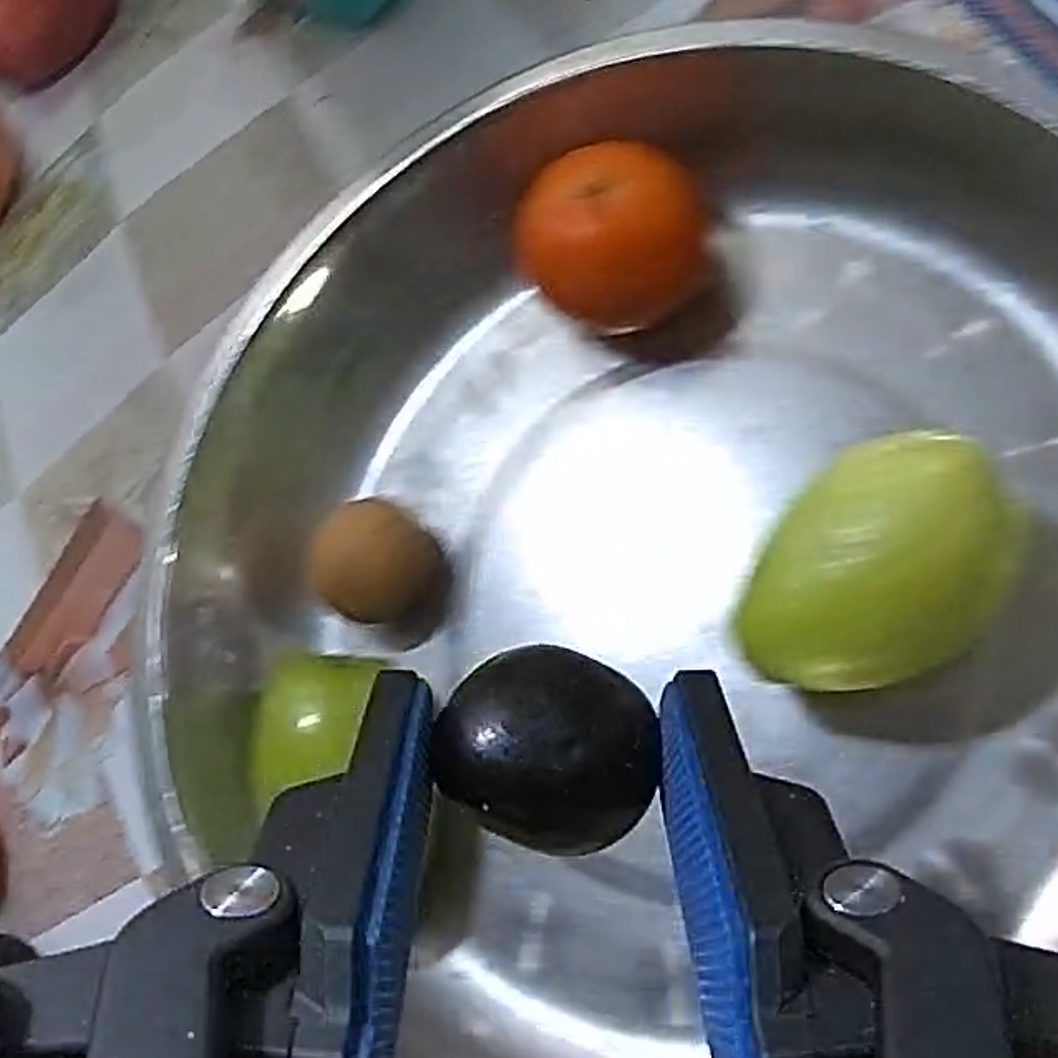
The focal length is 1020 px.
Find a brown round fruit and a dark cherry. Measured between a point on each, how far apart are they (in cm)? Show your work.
Brown round fruit: pixel (377, 569), depth ≈ 20.7 cm
Dark cherry: pixel (543, 740), depth ≈ 11.2 cm
Offset in the image plane ≈ 3.4 cm
Depth offset = 20.7 - 11.2 = 9.5 cm
Distance = √(offset in the image plane² + depth offset²) = √(3.4² + 9.5²) = 10.1 cm
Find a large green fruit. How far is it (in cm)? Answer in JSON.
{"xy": [892, 554], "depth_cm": 15.3}
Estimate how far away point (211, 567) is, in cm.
21.7
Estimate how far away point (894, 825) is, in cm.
17.1
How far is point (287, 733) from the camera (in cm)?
18.6
